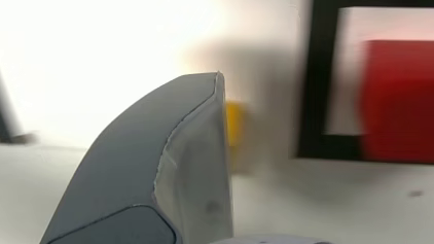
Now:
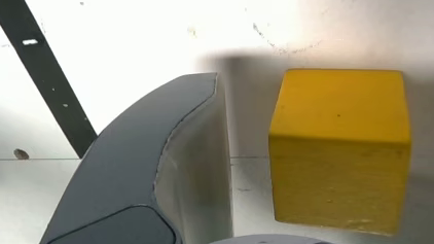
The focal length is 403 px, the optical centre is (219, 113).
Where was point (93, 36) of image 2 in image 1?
[26, 47]
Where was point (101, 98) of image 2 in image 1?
[24, 95]
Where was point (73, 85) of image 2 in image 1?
[1, 82]
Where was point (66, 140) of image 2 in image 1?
out of view
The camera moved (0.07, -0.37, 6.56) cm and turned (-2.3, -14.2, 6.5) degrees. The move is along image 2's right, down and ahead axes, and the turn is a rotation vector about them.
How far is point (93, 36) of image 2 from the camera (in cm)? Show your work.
In image 1: (26, 47)
Lens distortion: small
Corrected for the turn = (26, 47) rotated by (2.3, 14.2, -6.5) degrees = (130, 52)
Disparity in x = 130 - 93 = 37 px
Pixels from centre = 130 - 219 = -89 px
Depth = (focal length × move right - pixels from centre × move ahead) / disparity = (403 × 0.07 - (-89) × 6.56) / 37 = (28.21 - (-583.84)) / 37 = 612.05 / 37 = 16.5 cm
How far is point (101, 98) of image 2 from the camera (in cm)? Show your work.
In image 1: (24, 95)
Lens distortion: small
Corrected for the turn = (24, 95) rotated by (2.3, 14.2, -6.5) degrees = (134, 96)
Disparity in x = 134 - 101 = 33 px
Pixels from centre = 134 - 219 = -85 px
Depth = (focal length × move right - pixels from centre × move ahead) / disparity = (403 × 0.07 - (-85) × 6.56) / 33 = (28.21 - (-557.6)) / 33 = 585.81 / 33 = 17.8 cm
